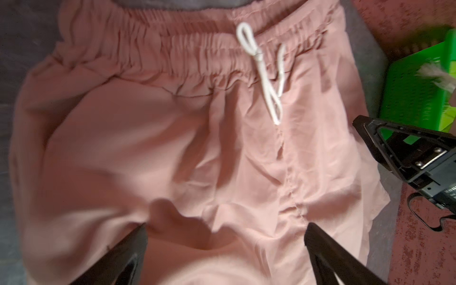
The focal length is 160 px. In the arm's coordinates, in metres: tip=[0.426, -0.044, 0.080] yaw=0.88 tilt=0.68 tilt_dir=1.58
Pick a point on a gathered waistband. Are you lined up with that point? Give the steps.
Gathered waistband: pixel (178, 43)
Spot straight below the gripper: (197, 207)
Error right in the picture ≈ -0.008 m
Error up in the picture ≈ 0.126 m
Picture right, in the arm's axes = (cos(yaw), sin(yaw)) = (cos(0.88), sin(0.88)) = (0.637, 0.771)
Picture up, in the arm's axes = (-sin(yaw), cos(yaw)) = (-0.771, 0.637)
Move = error right × picture right + error up × picture up = -0.008 × (0.637, 0.771) + 0.126 × (-0.771, 0.637) = (-0.102, 0.074) m
Target = tip + move = (0.426, -0.044) + (-0.102, 0.074) = (0.324, 0.030) m
Distance to move = √((-0.102)² + 0.074²) = 0.126 m
Lined up (within 0.02 m)? 0.126 ≥ 0.02, so no
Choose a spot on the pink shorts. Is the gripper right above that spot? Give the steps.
Pink shorts: pixel (148, 138)
Spot straight below the gripper: (197, 207)
Error right in the picture ≈ -0.032 m
Error up in the picture ≈ 0.053 m
Picture right, in the arm's axes = (cos(yaw), sin(yaw)) = (cos(0.88), sin(0.88)) = (0.637, 0.771)
Picture up, in the arm's axes = (-sin(yaw), cos(yaw)) = (-0.771, 0.637)
Move = error right × picture right + error up × picture up = -0.032 × (0.637, 0.771) + 0.053 × (-0.771, 0.637) = (-0.061, 0.009) m
Target = tip + move = (0.426, -0.044) + (-0.061, 0.009) = (0.365, -0.035) m
Distance to move = √((-0.061)² + 0.009²) = 0.062 m
Lined up (within 0.02 m)? 0.062 ≥ 0.02, so no
